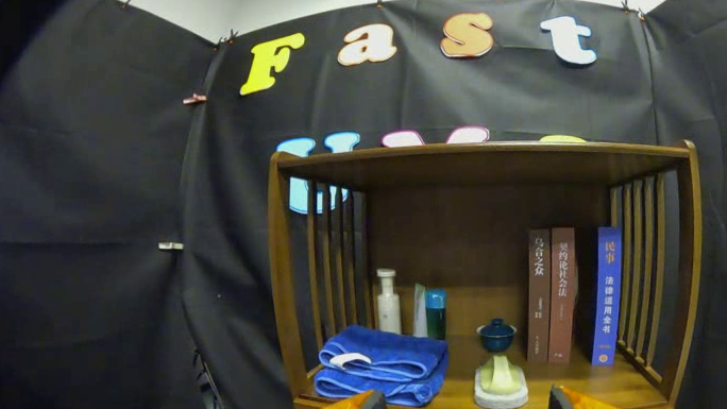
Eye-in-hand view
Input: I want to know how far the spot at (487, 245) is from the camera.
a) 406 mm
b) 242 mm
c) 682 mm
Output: c) 682 mm
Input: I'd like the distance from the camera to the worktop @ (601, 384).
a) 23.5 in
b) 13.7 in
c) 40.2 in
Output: b) 13.7 in
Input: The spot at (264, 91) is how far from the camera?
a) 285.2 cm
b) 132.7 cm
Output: b) 132.7 cm
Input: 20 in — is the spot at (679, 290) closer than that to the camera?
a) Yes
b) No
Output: a) Yes
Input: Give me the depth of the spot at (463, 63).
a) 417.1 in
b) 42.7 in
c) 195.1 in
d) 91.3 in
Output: b) 42.7 in
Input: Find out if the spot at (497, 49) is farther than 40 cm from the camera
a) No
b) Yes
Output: b) Yes
